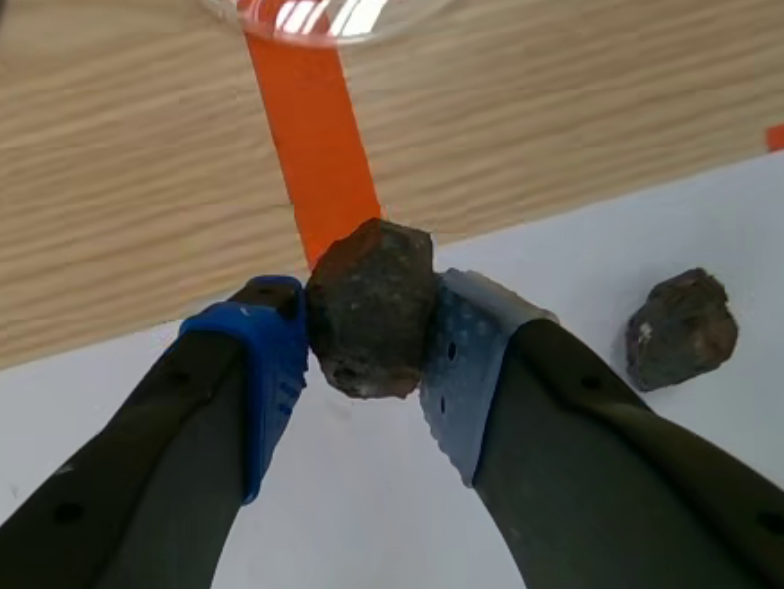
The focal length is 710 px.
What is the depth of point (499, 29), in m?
0.166
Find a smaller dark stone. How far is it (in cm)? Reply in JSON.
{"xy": [684, 327], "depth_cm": 15.0}
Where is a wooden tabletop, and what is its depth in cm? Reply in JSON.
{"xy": [81, 184], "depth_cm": 16.4}
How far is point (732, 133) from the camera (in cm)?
16.8
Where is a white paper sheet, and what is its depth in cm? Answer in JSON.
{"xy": [348, 580], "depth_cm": 16.7}
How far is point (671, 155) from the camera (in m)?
0.168
